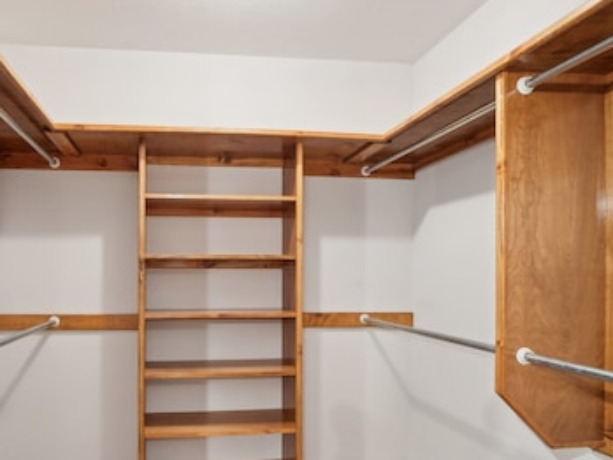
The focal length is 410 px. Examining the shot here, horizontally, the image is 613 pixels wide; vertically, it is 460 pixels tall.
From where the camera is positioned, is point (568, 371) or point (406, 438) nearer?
point (568, 371)

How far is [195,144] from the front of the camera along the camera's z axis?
7.62ft

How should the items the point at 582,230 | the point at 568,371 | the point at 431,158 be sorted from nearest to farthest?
the point at 568,371, the point at 582,230, the point at 431,158

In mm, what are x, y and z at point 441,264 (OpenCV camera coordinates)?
(771, 236, 2777)

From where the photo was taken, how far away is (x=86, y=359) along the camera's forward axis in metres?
2.29

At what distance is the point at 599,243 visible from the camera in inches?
71.6

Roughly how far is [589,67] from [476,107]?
1.44ft

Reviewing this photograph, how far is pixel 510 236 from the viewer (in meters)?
1.69

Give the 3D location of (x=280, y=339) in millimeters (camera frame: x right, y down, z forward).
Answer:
(-199, 731, 2659)

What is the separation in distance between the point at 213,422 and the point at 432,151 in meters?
2.12

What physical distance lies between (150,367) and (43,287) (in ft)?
2.81

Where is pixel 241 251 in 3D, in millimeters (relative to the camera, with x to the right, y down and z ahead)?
(-451, 154, 2646)

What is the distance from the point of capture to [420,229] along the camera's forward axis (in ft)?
9.86

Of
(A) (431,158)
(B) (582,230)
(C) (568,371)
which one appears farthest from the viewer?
(A) (431,158)

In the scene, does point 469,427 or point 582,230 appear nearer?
point 582,230

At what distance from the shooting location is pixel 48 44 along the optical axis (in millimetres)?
2363

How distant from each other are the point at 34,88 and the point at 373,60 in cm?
222

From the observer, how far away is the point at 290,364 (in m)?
2.47

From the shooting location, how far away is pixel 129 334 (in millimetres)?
2382

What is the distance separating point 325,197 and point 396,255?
0.63 m

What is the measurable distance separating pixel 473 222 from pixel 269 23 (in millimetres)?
1590

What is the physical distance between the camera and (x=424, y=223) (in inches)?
117

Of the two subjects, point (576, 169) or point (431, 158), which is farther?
point (431, 158)
